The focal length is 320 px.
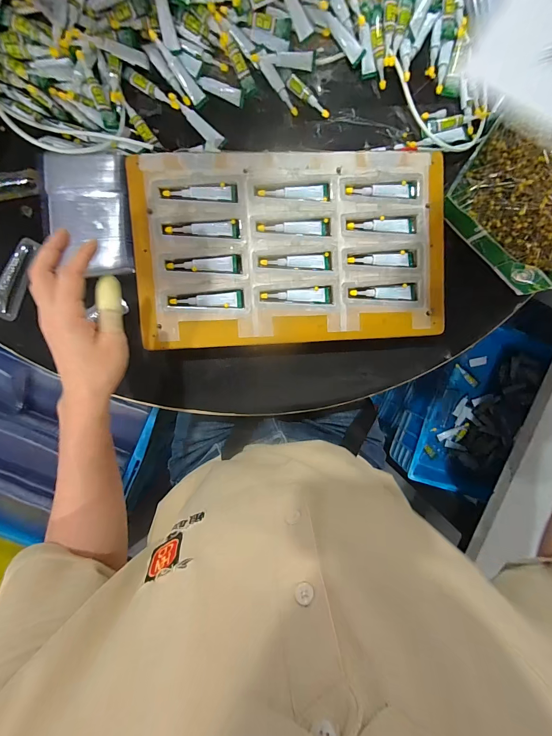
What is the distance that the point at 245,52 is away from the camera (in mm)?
386

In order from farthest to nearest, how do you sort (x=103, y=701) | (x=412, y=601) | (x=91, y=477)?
1. (x=91, y=477)
2. (x=412, y=601)
3. (x=103, y=701)

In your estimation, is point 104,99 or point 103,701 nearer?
point 103,701

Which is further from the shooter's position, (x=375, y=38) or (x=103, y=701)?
(x=375, y=38)

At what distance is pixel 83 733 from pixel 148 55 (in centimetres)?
59.7

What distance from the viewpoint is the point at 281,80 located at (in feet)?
1.305

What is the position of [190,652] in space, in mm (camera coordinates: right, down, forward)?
(-43, 144, 162)

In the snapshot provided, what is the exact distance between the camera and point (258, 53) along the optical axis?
38.6 centimetres

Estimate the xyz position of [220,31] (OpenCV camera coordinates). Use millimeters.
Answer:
(-65, -396, 376)

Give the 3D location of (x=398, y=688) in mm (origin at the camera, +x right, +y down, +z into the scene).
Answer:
(58, 152, 151)

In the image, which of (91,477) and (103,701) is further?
(91,477)

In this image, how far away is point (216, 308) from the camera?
39.6 cm

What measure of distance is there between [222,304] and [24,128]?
0.297 m

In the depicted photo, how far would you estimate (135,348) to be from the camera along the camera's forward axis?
42.3 cm

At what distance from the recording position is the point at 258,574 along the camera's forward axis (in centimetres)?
19.5

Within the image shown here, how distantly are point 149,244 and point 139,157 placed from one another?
0.097 metres

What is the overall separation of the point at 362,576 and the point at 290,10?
1.902ft

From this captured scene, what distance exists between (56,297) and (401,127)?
1.515 feet

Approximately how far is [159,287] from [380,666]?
1.261 ft

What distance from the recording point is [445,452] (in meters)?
0.807

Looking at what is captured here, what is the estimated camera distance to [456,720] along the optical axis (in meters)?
0.144

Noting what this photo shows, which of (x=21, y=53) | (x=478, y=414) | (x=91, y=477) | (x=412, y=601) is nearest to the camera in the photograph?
(x=412, y=601)

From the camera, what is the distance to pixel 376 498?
0.987 ft
